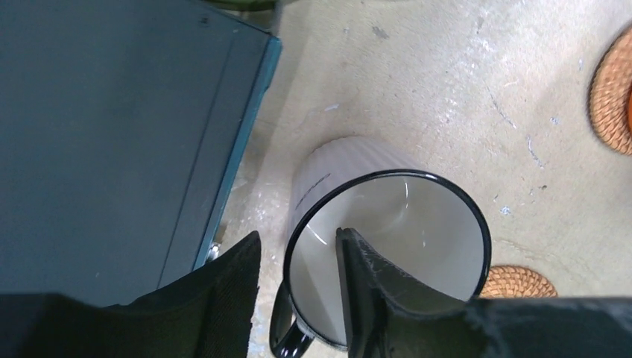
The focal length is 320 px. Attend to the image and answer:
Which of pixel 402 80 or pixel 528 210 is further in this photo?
pixel 528 210

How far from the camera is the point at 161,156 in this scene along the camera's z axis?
16.3 centimetres

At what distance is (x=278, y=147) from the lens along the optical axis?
0.690 ft

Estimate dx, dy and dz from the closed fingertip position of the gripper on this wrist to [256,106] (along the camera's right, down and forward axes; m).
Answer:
(-0.025, -0.063, 0.013)

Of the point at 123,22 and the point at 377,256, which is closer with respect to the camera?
the point at 377,256

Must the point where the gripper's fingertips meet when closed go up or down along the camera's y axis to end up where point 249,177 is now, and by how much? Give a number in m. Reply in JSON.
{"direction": "up", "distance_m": 0.028}

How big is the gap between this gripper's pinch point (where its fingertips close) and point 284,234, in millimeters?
84

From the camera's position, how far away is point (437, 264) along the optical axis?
0.17 metres

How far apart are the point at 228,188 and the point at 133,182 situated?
0.159 ft

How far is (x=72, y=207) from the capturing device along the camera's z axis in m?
0.17

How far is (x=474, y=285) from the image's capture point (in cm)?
14.1

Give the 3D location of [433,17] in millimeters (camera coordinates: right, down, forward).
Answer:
(69, -100, 194)

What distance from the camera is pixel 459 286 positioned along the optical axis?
148mm

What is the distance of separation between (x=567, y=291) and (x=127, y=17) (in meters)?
0.36

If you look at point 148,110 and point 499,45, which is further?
point 499,45

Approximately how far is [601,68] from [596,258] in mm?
151

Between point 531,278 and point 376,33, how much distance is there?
0.22 m

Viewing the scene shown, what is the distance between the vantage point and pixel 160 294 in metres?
0.08

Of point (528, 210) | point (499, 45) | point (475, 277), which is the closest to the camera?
point (475, 277)

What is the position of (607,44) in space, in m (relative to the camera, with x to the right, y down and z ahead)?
(0.187, -0.089, 0.206)

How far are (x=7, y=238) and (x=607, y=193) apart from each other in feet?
1.28

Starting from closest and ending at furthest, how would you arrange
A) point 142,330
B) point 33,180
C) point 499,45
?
point 142,330 → point 33,180 → point 499,45

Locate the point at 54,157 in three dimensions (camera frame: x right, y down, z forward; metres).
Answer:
(-0.134, -0.012, 0.159)

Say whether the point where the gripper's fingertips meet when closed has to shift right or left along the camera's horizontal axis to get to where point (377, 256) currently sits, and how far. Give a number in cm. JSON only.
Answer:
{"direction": "right", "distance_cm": 2.7}

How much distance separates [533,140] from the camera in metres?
0.22

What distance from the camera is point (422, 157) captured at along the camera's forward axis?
22.0 centimetres

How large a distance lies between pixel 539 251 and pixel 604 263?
0.06 meters
